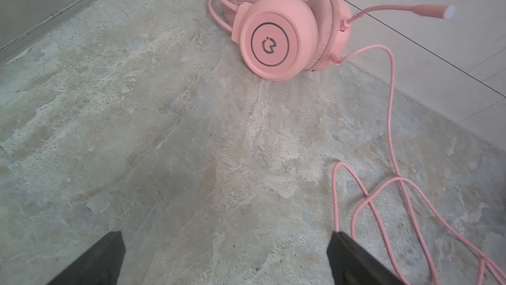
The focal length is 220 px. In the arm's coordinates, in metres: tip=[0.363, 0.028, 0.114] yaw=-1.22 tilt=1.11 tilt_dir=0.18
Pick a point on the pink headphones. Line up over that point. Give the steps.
Pink headphones: at (291, 32)
Where the gripper would land: (180, 263)
Error right in the image ≈ 0.092 m
Error up in the image ≈ 0.208 m
Image right, in the arm's axes = (cos(yaw), sin(yaw)) = (cos(-1.22), sin(-1.22)) = (0.344, -0.939)
Image up, in the arm's axes = (-sin(yaw), cos(yaw)) = (0.939, 0.344)
Move = error right × image right + error up × image up = 0.092 × (0.344, -0.939) + 0.208 × (0.939, 0.344) = (0.227, -0.015) m
Target = tip + move = (0.363, 0.028) + (0.227, -0.015) = (0.590, 0.013) m
Length of the move = √(0.227² + (-0.015)²) = 0.227 m
Lined up already (within 0.02 m)? 0.227 ≥ 0.02, so no
